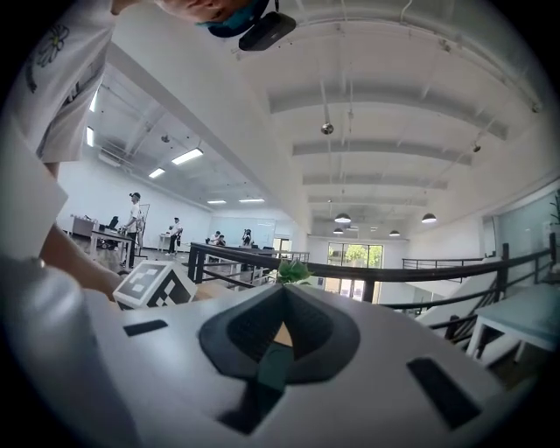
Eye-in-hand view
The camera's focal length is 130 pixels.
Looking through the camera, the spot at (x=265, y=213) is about 5.7 meters away.
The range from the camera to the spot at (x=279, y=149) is 2.8 meters.
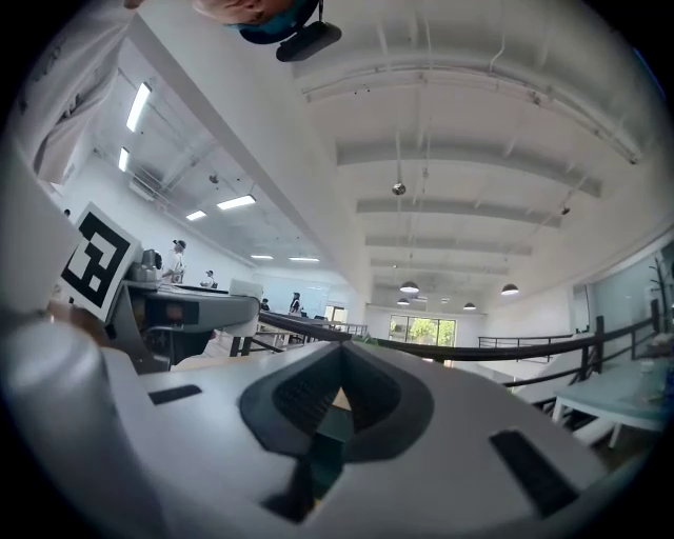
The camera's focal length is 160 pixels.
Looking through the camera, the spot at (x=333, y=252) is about 2.7 meters away.
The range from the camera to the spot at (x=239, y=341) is 1.2 meters.
